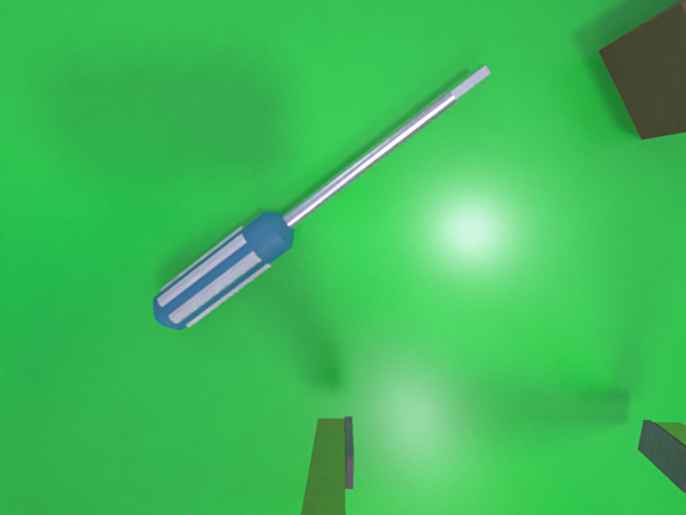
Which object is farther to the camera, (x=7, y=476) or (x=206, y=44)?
(x=7, y=476)

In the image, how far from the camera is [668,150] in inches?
4.02

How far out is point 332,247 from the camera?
0.353ft

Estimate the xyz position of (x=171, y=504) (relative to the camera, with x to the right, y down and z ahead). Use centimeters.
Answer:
(-5.2, 7.5, 12.2)

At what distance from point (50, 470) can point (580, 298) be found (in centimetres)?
16.2

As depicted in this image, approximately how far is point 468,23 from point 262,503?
0.474ft

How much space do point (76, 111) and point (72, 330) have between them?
6.0 cm

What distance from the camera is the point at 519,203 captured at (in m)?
0.10

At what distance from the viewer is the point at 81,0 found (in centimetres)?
9.9

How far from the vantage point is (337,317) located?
0.364ft

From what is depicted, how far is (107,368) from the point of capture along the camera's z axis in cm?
11.5

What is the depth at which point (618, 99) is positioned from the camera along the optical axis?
10.0cm

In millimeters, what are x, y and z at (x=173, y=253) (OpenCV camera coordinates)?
(-46, -1, 109)

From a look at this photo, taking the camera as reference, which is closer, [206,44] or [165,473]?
[206,44]

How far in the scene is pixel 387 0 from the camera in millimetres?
97

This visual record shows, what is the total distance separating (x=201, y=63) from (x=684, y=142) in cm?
12.4
